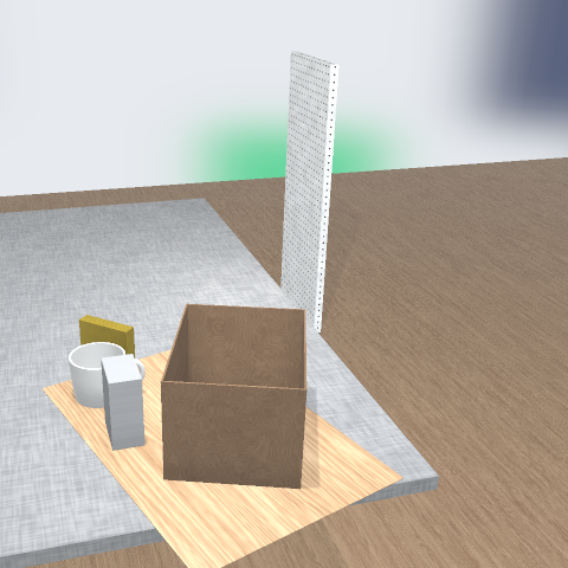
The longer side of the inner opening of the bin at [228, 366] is 250 mm.
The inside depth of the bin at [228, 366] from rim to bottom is 166 mm.
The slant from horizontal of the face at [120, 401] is 90°.
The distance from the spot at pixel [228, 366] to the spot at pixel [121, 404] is 240 mm.
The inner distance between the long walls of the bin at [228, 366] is 197 mm.
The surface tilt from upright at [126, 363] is 90°.
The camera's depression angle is 24°.
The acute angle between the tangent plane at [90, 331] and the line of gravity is 0°.
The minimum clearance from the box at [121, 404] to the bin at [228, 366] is 43 mm.
